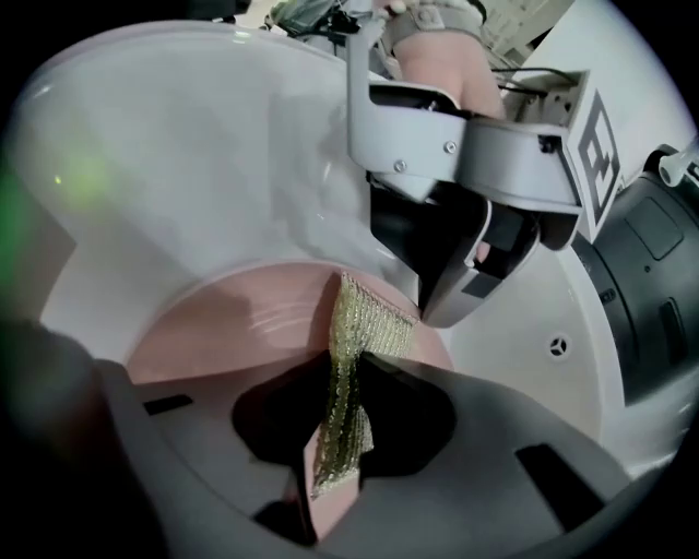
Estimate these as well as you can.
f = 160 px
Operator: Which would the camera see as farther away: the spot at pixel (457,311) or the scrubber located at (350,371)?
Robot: The spot at pixel (457,311)
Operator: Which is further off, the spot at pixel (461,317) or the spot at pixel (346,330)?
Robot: The spot at pixel (461,317)
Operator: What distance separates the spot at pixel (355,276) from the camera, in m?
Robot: 0.121 m
